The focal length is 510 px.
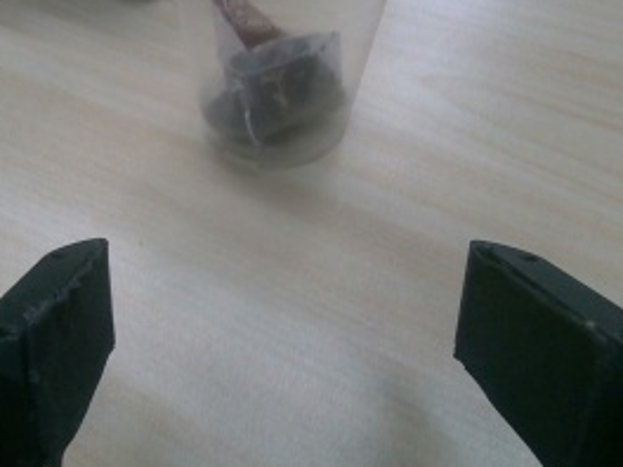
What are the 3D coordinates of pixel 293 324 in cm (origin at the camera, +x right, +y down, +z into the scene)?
(-0.5, 2.3, 13.2)

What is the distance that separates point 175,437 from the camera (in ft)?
0.37

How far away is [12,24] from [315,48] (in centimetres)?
13.8

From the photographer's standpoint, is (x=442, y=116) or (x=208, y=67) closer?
(x=208, y=67)

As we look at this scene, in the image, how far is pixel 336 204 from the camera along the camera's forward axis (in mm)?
154

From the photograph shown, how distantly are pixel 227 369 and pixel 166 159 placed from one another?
70mm

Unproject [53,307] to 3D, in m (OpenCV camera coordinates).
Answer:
(-0.037, 0.011, 0.068)

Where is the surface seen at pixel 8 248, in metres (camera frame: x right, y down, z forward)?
(-0.085, 0.004, 0.134)

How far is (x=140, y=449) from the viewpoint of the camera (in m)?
0.11

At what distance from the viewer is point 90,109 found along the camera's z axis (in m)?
0.16

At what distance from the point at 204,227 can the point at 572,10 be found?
0.17 metres

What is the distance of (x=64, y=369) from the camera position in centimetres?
7.0

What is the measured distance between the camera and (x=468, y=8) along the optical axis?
0.696ft

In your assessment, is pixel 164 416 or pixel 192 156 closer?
pixel 164 416

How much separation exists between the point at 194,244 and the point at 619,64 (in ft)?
0.54

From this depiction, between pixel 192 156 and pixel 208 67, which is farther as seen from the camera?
pixel 192 156

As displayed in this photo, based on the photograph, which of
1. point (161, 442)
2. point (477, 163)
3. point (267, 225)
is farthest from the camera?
point (477, 163)

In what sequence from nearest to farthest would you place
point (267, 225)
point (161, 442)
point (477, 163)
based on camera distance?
point (161, 442) < point (267, 225) < point (477, 163)

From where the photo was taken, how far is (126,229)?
14.1cm

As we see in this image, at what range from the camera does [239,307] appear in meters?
0.13

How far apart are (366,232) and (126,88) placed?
3.80 inches

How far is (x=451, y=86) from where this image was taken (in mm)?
186
